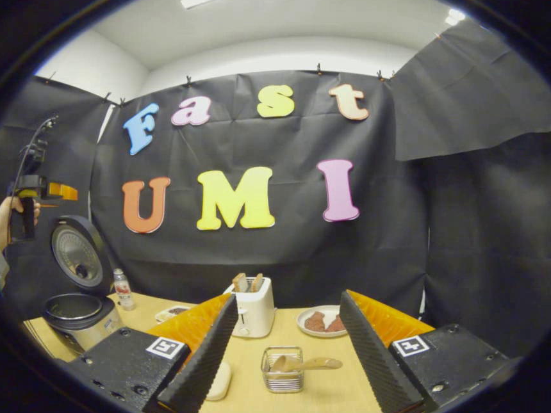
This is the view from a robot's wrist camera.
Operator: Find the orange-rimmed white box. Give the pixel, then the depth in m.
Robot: I don't see an orange-rimmed white box.
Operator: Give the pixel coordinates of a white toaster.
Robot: (254, 308)
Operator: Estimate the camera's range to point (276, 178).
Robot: Around 0.910 m.
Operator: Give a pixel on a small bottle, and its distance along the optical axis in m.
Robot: (123, 288), 0.566 m
